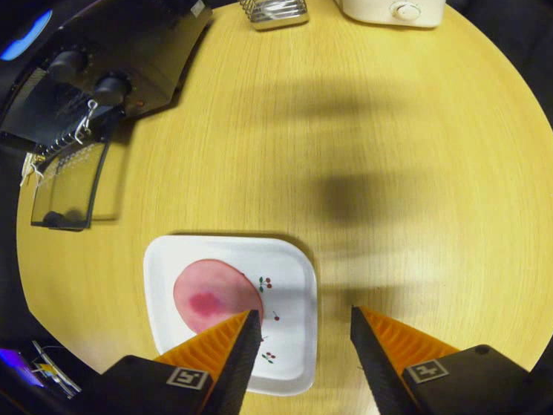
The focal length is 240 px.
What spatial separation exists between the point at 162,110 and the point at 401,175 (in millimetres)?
268

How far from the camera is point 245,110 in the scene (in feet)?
0.687

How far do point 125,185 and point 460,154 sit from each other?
13.65 inches

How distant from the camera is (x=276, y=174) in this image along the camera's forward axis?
0.193 m

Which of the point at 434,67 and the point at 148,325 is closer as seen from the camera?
the point at 434,67

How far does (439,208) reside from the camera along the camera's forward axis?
5.95 inches

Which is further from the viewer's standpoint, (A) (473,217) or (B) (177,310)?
(B) (177,310)

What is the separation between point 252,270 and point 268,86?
0.189m

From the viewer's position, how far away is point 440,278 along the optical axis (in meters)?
0.145

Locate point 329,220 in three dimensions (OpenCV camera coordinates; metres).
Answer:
(0.039, 0.011, 0.177)

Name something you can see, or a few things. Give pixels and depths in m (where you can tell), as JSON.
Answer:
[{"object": "food", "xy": [212, 297], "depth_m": 0.188}, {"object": "white square plate", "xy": [297, 286], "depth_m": 0.171}, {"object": "oven", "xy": [119, 64]}]

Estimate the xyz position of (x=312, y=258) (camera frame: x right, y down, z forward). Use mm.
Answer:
(27, 44, 177)

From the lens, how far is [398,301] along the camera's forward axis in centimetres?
15.3

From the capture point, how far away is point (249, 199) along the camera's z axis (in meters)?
0.198

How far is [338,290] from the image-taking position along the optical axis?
0.553 ft

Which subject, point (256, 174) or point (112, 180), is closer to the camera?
point (256, 174)

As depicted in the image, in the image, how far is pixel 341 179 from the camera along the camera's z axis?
17.7 centimetres

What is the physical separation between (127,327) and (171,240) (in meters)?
0.179
